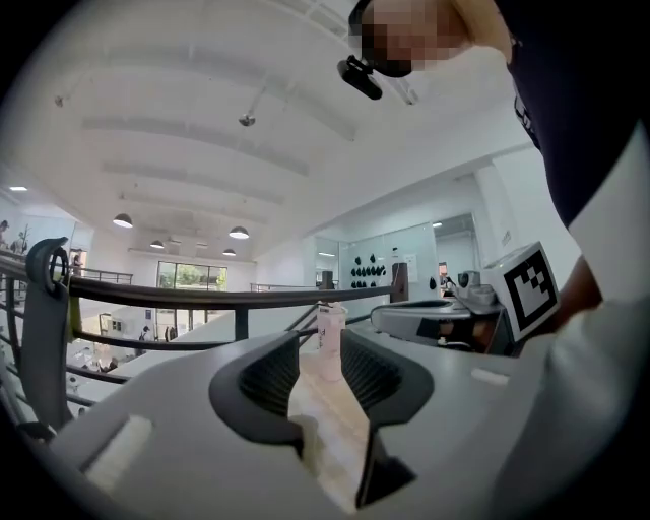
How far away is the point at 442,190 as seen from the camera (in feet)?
9.11

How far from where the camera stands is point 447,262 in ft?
17.23

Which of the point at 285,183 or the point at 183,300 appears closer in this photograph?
the point at 183,300

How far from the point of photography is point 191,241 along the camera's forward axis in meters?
5.08

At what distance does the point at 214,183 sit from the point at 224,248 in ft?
11.16

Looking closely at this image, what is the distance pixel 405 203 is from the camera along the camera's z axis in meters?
3.36

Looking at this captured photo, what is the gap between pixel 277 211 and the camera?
503.8 cm

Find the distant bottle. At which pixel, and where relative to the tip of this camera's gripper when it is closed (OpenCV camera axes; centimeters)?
(331, 325), offset (2.3, 15.7, 33.6)

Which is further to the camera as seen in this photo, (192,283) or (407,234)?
(192,283)

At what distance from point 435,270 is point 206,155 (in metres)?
5.75

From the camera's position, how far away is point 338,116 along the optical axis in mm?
2045

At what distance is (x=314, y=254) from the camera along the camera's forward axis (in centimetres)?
397.5

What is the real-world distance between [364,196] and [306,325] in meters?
2.30

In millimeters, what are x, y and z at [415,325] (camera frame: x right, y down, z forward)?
(87, 63, 122)

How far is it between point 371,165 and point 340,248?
3.02 meters

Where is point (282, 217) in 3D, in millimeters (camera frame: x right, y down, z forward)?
(-1211, -1238, 4629)

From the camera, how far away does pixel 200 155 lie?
2.55 m

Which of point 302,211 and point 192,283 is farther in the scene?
point 192,283
